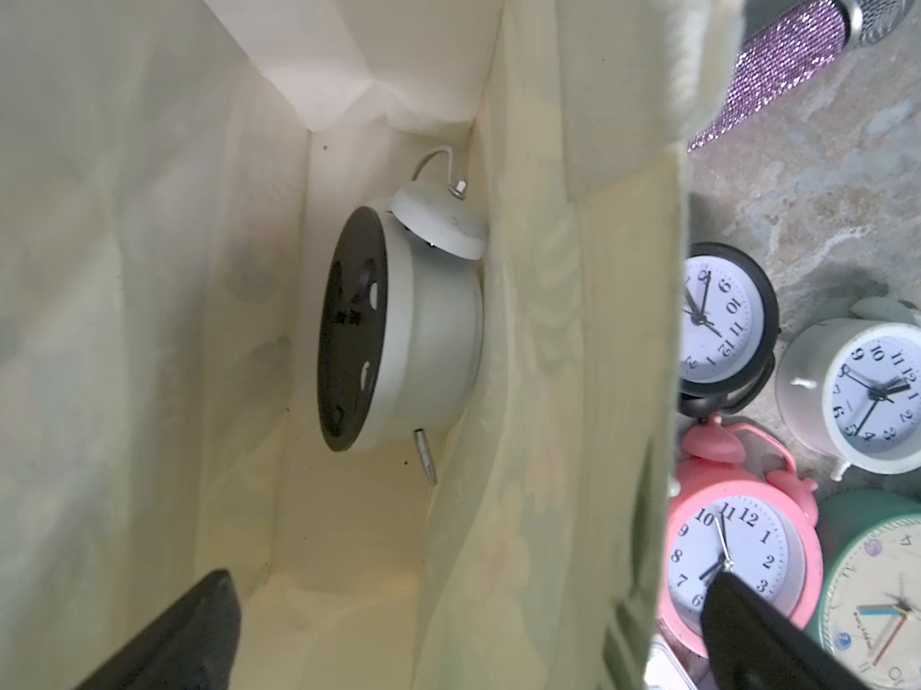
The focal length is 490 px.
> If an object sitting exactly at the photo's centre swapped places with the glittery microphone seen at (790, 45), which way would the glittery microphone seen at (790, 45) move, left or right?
left
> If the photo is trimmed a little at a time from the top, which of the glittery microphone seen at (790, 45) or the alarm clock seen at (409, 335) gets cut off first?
the glittery microphone
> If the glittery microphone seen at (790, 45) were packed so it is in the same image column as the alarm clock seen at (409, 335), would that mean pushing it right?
no
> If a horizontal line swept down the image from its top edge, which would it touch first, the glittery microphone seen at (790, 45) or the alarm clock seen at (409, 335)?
the glittery microphone
